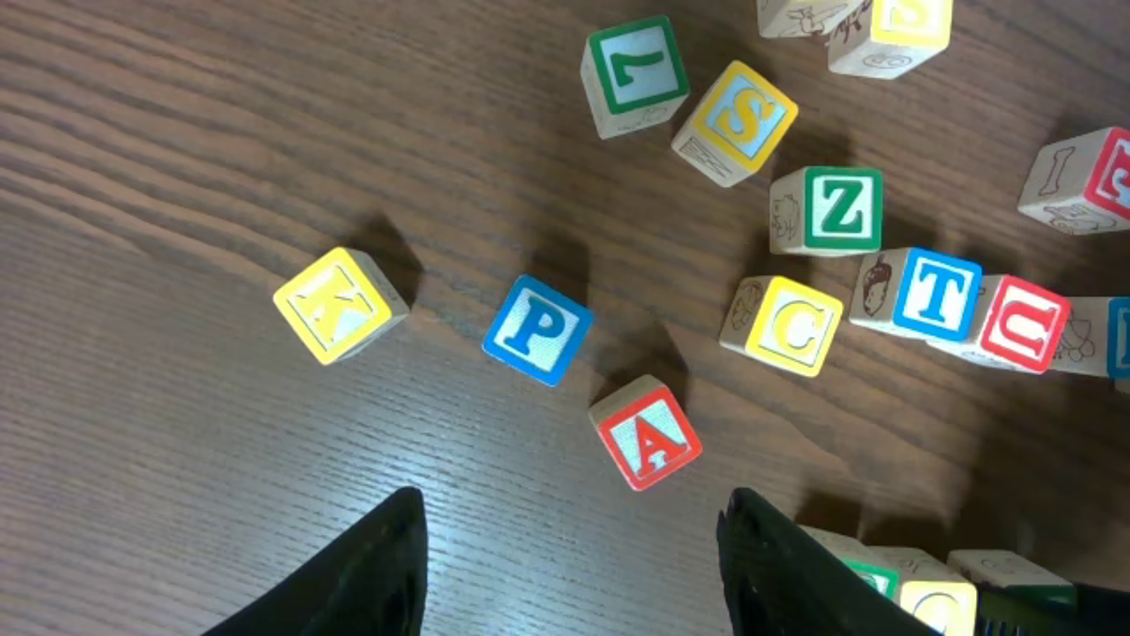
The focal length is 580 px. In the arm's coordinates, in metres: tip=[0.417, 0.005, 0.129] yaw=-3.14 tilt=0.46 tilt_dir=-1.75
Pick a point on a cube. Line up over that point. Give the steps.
Cube: at (339, 301)
Going straight down, the gripper lands at: (535, 399)
Error right in the picture ≈ -0.068 m
Error up in the picture ≈ 0.038 m
Picture right, in the arm's axes = (cos(yaw), sin(yaw)) = (cos(-3.14), sin(-3.14)) = (-1.000, -0.002)
Picture up, in the arm's axes = (-sin(yaw), cos(yaw)) = (0.002, -1.000)
Move = error right * picture right + error up * picture up = -0.068 * (-1.000, -0.002) + 0.038 * (0.002, -1.000) = (0.068, -0.038) m
New position = tip + move = (0.417, 0.005) + (0.068, -0.038) = (0.485, -0.033) m
Distance to move = sqrt(0.068^2 + (-0.038)^2) = 0.078 m
Lined up before the move (within 0.02 m)? 0.078 >= 0.02, so no
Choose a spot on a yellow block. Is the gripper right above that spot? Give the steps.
Yellow block: at (901, 27)
Going straight down, the gripper lands at: (535, 399)
Error right in the picture ≈ 0.129 m
Error up in the picture ≈ 0.140 m
Picture right, in the arm's axes = (cos(yaw), sin(yaw)) = (cos(-3.14), sin(-3.14)) = (-1.000, -0.002)
Picture up, in the arm's axes = (-sin(yaw), cos(yaw)) = (0.002, -1.000)
Move = error right * picture right + error up * picture up = 0.129 * (-1.000, -0.002) + 0.140 * (0.002, -1.000) = (-0.129, -0.140) m
New position = tip + move = (0.417, 0.005) + (-0.129, -0.140) = (0.288, -0.135) m
Distance to move = sqrt((-0.129)^2 + (-0.140)^2) = 0.190 m
Lined up (within 0.02 m)? 0.190 >= 0.02, so no
